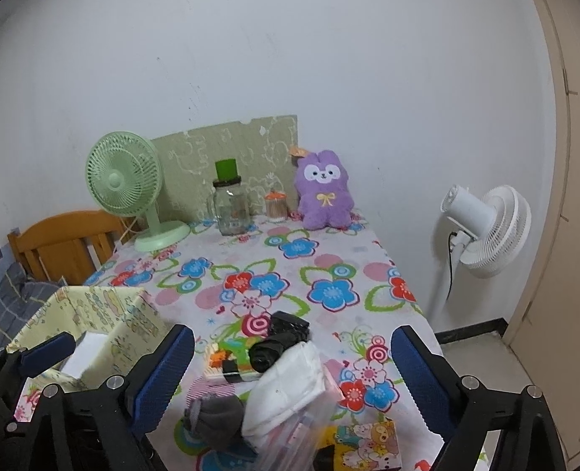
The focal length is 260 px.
Operator: what's the real distance point (x=97, y=122) to point (x=286, y=339)
A: 1.57 m B: 0.51 m C: 2.74 m D: 0.90 m
Robot: D: 0.90 m
Operator: What's the 3D distance point (x=303, y=347) to point (x=309, y=131)?
A: 0.60 m B: 1.47 m C: 0.94 m
Robot: A: 0.60 m
Operator: Distance of point (x=303, y=347) from the lens?
A: 0.12 m B: 0.38 m C: 0.22 m D: 0.67 m
Robot: C: 0.22 m
